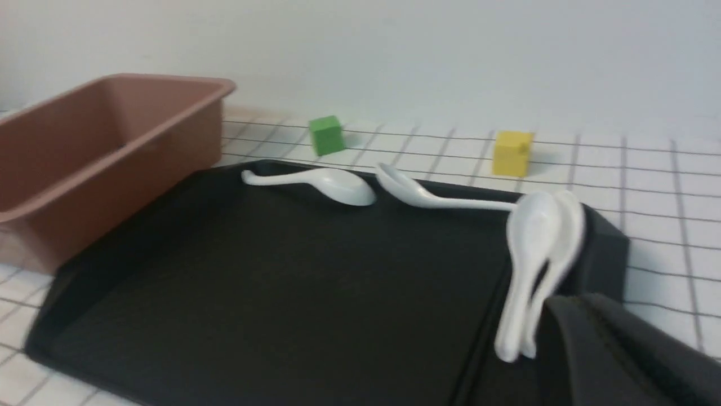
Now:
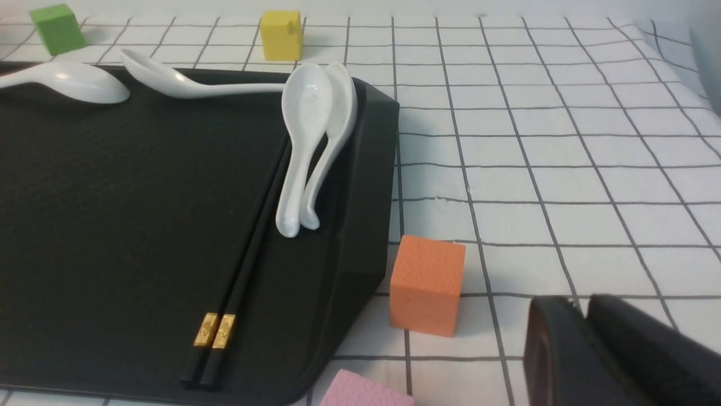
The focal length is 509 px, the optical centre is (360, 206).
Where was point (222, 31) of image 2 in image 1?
[454, 143]
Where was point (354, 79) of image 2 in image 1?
[583, 207]
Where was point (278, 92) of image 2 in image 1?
[505, 211]
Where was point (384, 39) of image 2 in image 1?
[614, 161]
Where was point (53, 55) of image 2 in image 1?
[318, 156]
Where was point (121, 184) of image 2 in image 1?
[366, 280]
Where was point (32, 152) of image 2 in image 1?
[301, 241]
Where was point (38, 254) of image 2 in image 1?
[302, 331]
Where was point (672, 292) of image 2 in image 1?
out of view
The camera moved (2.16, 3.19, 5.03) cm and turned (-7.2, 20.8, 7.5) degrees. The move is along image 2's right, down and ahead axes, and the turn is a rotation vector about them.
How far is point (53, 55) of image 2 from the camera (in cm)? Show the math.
Same point in image 1: (318, 156)
Lens distortion: small
With the camera's turn undone = (318, 156) rotated by (7.2, -20.8, -7.5) degrees = (102, 101)
Parallax in x = 102 - 53 = 49 px
Pixels from centre = 102 - 360 = -258 px
Depth = (focal length * move right - pixels from centre * move ahead) / parallax = (509 * 2.16 - (-258) * 5.03) / 49 = (1099.44 - (-1297.74)) / 49 = 2397.18 / 49 = 48.9 cm
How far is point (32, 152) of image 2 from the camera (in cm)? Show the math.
Same point in image 1: (301, 241)
Lens distortion: small
With the camera's turn undone = (301, 241) rotated by (7.2, -20.8, -7.5) degrees = (98, 198)
Parallax in x = 98 - 32 = 66 px
Pixels from centre = 98 - 360 = -262 px
Depth = (focal length * move right - pixels from centre * move ahead) / parallax = (509 * 2.16 - (-262) * 5.03) / 66 = (1099.44 - (-1317.86)) / 66 = 2417.3 / 66 = 36.6 cm
